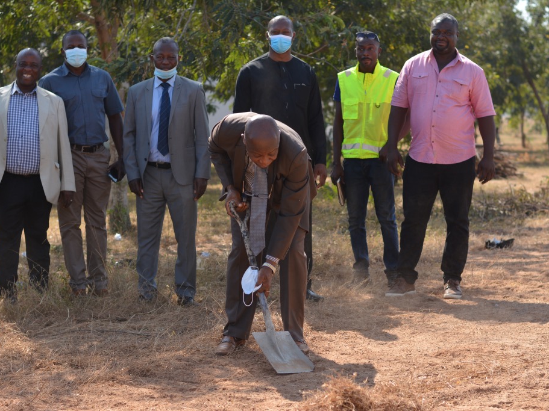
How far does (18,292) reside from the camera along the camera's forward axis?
10380 mm

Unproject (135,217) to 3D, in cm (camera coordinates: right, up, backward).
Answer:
(-193, -17, -1984)

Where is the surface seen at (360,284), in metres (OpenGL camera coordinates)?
(0.70, -0.64, -11.57)

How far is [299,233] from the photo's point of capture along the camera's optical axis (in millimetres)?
8263

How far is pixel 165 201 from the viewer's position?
35.2ft

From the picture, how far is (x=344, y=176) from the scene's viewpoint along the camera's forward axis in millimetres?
11745

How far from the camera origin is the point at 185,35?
1437cm

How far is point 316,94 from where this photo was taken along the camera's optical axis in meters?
10.6

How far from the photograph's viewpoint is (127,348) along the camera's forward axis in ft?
29.0

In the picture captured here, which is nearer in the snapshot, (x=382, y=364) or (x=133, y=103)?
(x=382, y=364)

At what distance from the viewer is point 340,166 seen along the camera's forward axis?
1173cm

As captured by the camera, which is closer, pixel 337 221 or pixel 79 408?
pixel 79 408

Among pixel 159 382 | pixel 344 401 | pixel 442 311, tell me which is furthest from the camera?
pixel 442 311

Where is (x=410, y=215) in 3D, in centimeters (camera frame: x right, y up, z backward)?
(106, -8, -1118)

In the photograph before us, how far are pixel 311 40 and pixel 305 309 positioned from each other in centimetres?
549

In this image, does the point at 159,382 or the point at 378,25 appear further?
the point at 378,25

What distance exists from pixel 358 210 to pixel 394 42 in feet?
28.3

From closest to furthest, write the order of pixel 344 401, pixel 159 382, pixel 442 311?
1. pixel 344 401
2. pixel 159 382
3. pixel 442 311

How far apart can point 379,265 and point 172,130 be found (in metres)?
3.86

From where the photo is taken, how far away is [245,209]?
27.2 ft

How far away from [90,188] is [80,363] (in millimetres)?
2812

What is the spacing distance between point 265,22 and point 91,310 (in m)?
4.67

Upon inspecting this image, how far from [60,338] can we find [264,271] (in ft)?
6.77
